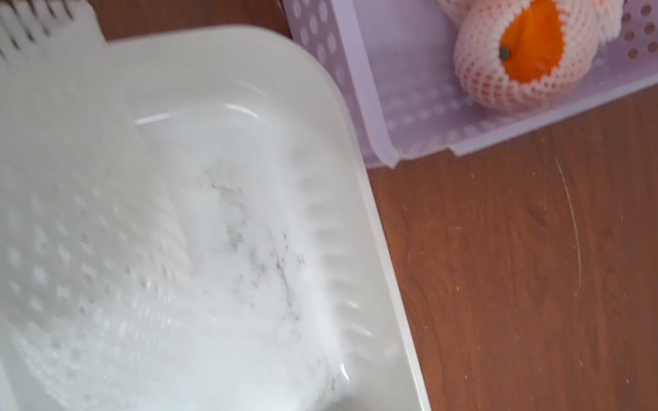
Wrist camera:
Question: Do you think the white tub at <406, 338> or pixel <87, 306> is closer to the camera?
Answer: pixel <87, 306>

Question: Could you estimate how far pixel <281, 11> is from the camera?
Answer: 25.1 cm

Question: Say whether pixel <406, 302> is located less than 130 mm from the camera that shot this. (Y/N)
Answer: N

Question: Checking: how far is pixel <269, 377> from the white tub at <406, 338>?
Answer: 8.9 cm

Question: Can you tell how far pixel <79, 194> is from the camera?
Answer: 14.3 cm

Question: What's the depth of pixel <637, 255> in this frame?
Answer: 39.8 cm

